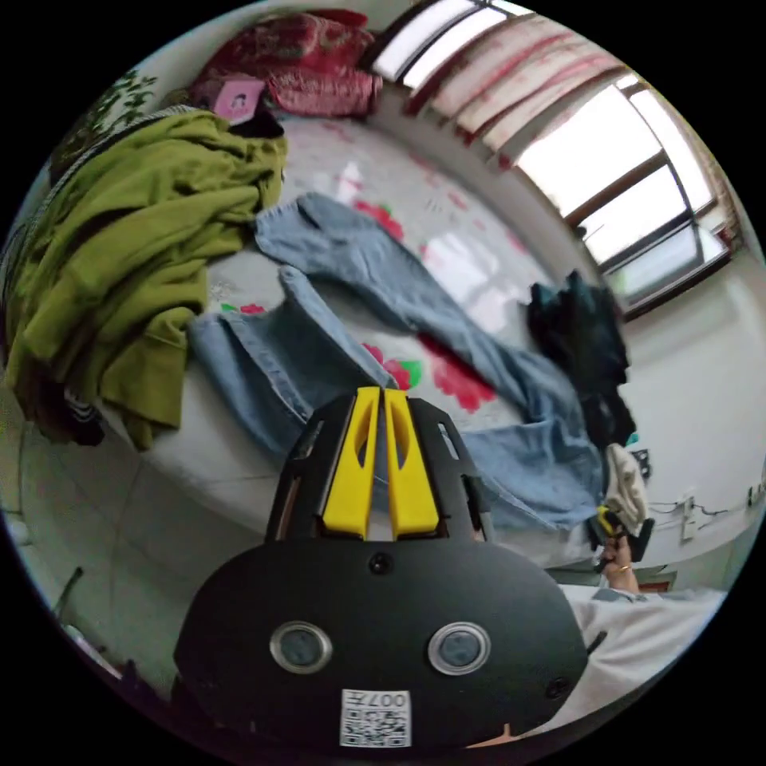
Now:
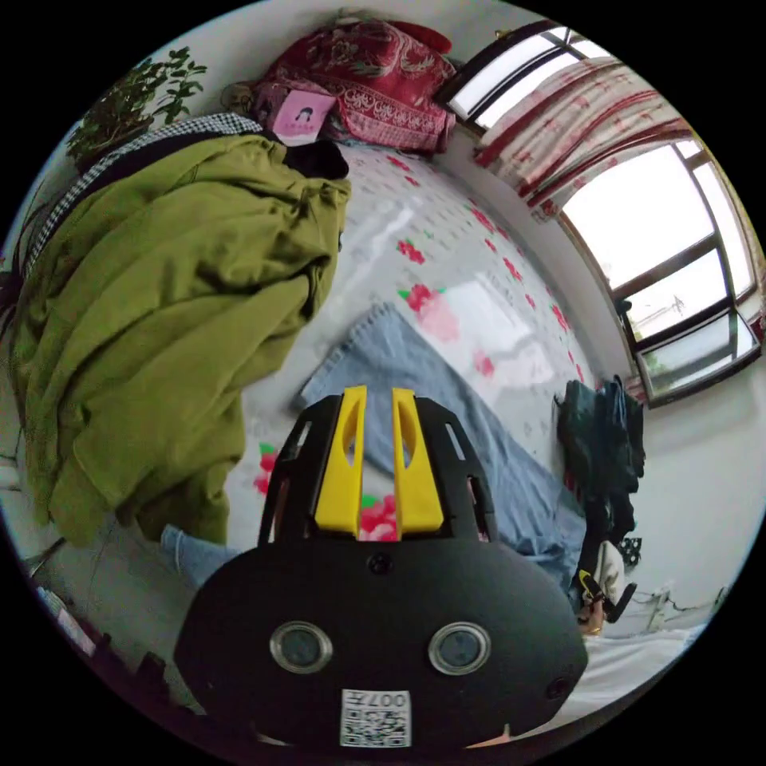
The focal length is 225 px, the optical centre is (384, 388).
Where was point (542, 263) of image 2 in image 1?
[488, 198]
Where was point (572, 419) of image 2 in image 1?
[539, 312]
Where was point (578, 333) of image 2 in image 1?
[537, 258]
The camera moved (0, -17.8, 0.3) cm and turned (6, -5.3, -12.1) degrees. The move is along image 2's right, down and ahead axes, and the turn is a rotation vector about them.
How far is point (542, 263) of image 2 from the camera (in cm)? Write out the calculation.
In image 1: (488, 198)
Lens distortion: too large to triangulate
Depth ≈ 133.8 cm
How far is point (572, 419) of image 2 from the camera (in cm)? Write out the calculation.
In image 1: (539, 312)
Lens distortion: too large to triangulate
Depth ≈ 63.1 cm
